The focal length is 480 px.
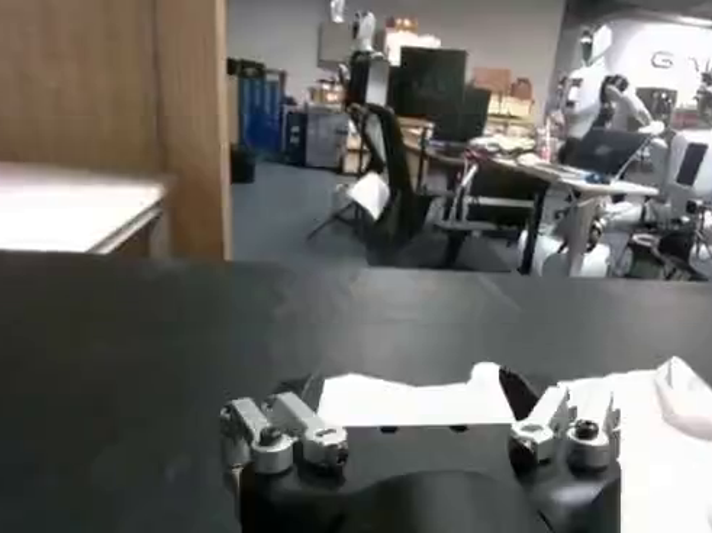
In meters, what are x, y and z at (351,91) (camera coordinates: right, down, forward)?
(-0.023, -1.218, 3.342)

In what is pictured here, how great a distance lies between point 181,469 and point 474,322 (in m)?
0.31

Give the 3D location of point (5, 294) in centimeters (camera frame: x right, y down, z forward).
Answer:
(-33.8, 2.7, 48.7)

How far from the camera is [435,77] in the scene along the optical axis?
229.8 centimetres

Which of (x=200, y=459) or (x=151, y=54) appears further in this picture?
(x=151, y=54)

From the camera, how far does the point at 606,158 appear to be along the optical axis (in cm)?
183.7

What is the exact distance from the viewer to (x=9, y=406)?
332 mm

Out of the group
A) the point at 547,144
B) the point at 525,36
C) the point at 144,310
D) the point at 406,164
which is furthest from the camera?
the point at 525,36

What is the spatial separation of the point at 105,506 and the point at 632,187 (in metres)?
1.79

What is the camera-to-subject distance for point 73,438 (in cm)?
30.8

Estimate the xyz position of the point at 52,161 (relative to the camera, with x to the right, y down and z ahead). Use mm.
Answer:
(-787, -275, 1304)

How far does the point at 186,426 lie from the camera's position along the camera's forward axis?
32.4 cm

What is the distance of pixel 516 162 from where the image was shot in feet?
6.74

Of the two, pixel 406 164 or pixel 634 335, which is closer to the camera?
pixel 634 335

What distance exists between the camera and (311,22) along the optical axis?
21.696 feet

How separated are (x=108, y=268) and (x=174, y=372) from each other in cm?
24.2

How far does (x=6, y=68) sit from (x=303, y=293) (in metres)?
1.14

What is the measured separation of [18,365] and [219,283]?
0.21m

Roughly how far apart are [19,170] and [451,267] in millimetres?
1215

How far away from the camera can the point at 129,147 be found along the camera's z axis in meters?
1.35

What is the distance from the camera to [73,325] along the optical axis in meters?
0.44

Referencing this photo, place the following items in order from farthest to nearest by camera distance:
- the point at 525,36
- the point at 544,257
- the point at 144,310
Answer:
1. the point at 525,36
2. the point at 544,257
3. the point at 144,310

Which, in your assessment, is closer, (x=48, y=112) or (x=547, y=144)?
(x=48, y=112)
